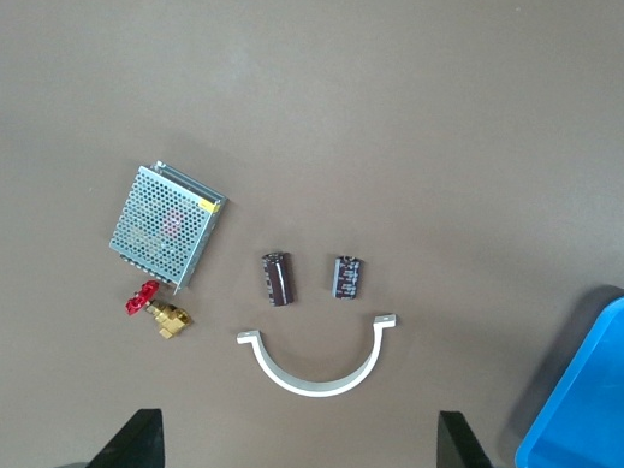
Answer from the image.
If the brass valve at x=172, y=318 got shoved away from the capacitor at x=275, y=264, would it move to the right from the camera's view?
no

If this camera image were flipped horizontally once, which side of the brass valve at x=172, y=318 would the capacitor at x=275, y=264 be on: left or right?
left

